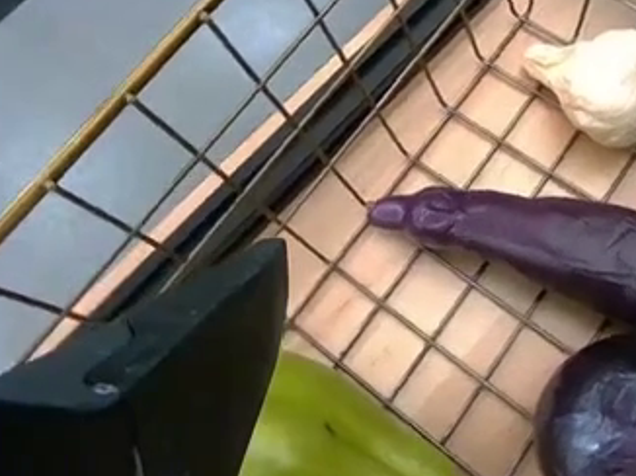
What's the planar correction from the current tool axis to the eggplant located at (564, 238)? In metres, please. Go 0.042 m right and 0.047 m down.
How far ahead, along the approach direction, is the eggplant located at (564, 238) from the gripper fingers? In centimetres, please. About 10.1 cm, forward only.
